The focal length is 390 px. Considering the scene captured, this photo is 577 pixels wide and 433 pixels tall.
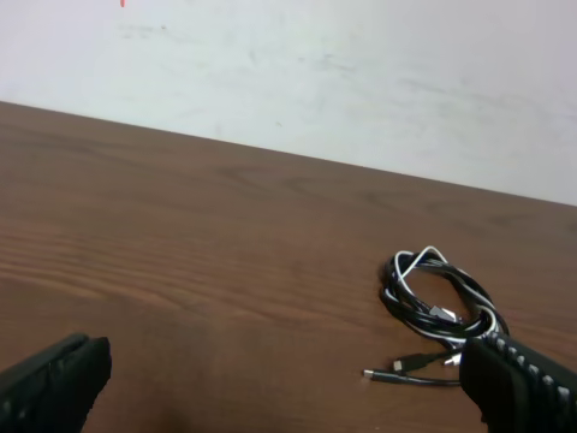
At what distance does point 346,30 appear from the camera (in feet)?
1.712

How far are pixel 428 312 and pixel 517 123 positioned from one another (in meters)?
0.404

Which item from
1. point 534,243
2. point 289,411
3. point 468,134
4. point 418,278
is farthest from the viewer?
point 468,134

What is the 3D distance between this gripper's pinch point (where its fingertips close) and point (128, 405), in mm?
193

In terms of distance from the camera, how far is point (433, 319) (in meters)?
0.337

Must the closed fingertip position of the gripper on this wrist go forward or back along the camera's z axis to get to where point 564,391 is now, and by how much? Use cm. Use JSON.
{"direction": "back", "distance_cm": 2.8}

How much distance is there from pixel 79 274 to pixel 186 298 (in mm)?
91

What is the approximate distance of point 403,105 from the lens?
57.5 cm

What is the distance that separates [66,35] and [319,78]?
347mm

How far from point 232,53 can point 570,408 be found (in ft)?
1.806

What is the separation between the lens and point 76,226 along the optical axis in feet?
1.218

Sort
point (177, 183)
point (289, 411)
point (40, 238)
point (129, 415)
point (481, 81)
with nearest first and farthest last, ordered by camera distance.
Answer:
point (129, 415)
point (289, 411)
point (40, 238)
point (177, 183)
point (481, 81)

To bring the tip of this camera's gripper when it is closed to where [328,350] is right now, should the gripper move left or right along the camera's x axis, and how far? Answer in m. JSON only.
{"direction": "right", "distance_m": 0.032}

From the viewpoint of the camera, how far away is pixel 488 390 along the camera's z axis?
0.089 m

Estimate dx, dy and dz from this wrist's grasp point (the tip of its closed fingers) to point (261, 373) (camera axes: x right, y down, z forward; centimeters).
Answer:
(-1.8, 7.8, 18.2)

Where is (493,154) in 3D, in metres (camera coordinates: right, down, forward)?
(0.326, -0.098, 0.617)

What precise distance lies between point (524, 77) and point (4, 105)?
0.755m

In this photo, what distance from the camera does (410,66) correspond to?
1.793 feet

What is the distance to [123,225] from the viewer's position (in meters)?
0.385

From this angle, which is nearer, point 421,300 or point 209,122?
point 421,300

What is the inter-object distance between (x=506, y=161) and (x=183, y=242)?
1.730 ft

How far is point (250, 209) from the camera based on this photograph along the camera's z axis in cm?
45.7

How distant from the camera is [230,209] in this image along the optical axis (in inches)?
17.66

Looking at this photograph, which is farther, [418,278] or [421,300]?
[418,278]

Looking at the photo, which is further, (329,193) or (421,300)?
(329,193)

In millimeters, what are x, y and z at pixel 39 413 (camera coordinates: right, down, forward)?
(-48, 38, 74)

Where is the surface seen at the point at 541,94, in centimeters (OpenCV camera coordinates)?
(37.3, -18.0, 56.9)
